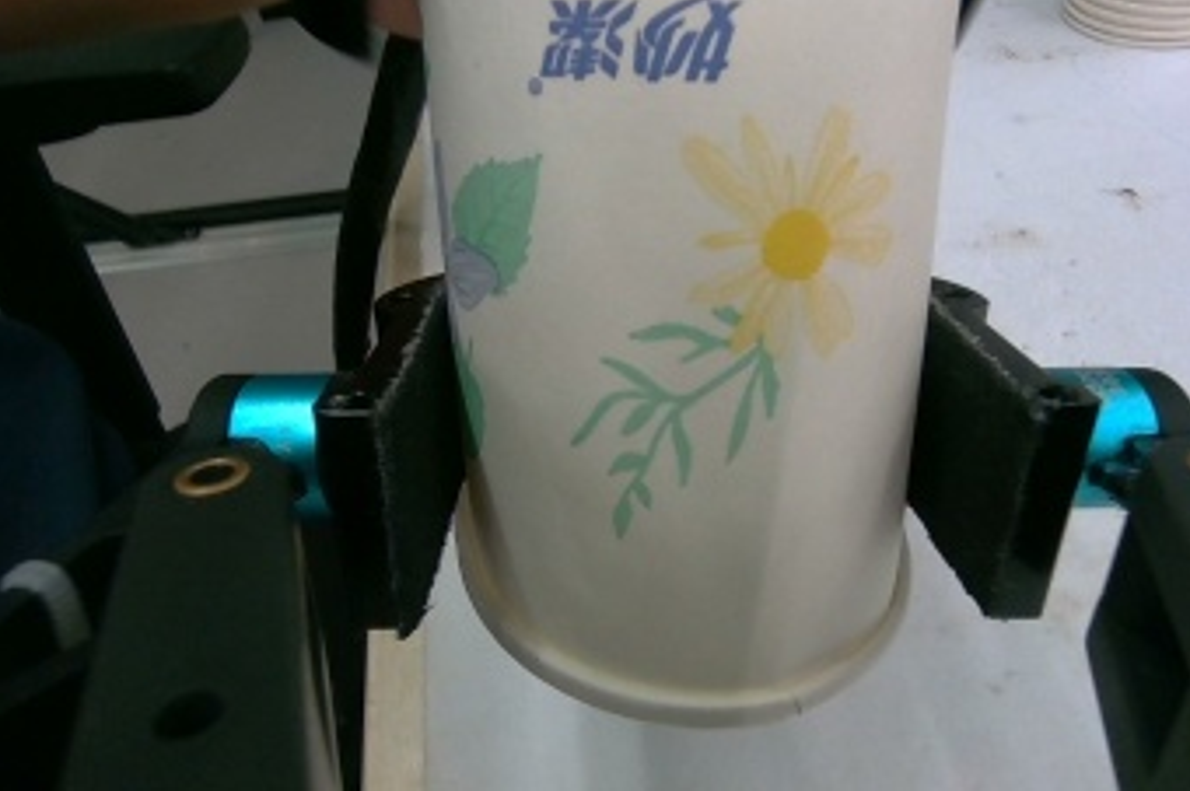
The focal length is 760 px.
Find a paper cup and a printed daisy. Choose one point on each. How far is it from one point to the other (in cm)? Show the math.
Paper cup: at (691, 99), depth: about 6.8 cm
Printed daisy: at (810, 225), depth: about 7.3 cm
Offset across the image: about 1.6 cm
Depth offset = 7.3 - 6.8 = 0.5 cm
Straight-line distance = sqrt(offset across the image^2 + depth offset^2) = sqrt(1.6^2 + 0.5^2) = 1.7 cm
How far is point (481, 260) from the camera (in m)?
0.080
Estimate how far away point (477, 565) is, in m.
0.098
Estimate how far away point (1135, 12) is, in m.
0.349
